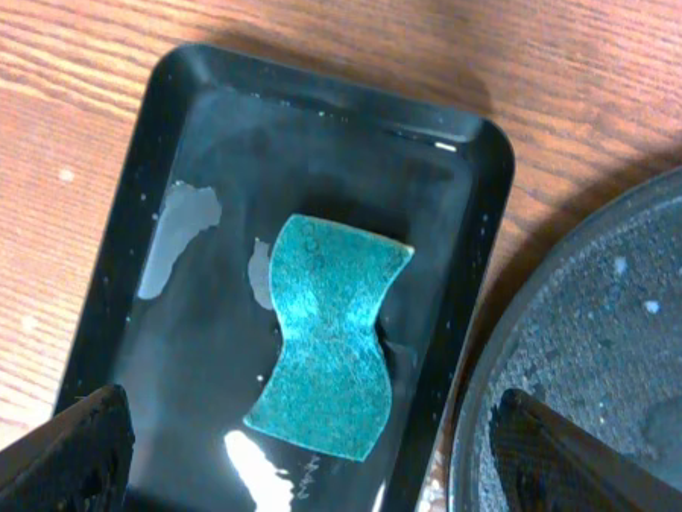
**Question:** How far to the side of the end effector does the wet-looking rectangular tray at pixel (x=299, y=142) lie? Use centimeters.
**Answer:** Taken left-right from the claw, the wet-looking rectangular tray at pixel (x=299, y=142) is located 0.7 centimetres to the left.

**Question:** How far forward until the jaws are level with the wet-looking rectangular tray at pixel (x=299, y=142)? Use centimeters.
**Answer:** The remaining forward travel before the fingers are even with the wet-looking rectangular tray at pixel (x=299, y=142) is 20.8 centimetres.

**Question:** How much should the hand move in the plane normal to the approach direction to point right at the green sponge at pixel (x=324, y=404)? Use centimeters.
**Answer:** To line the gripper up with the green sponge at pixel (x=324, y=404) in its own frame, it should move 0.7 centimetres to the right and 11.2 centimetres down.

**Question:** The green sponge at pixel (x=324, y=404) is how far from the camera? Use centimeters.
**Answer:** The camera is separated from the green sponge at pixel (x=324, y=404) by 24.8 centimetres.

